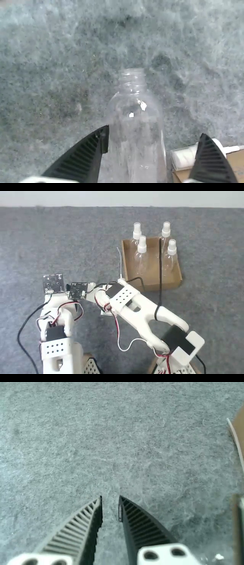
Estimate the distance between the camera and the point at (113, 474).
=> 186 millimetres.
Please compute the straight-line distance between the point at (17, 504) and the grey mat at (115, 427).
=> 135 millimetres.
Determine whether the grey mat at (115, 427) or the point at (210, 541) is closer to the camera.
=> The point at (210, 541).
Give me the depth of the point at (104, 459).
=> 193 millimetres.
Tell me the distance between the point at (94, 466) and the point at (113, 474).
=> 22 millimetres.
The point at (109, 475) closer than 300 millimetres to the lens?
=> Yes.
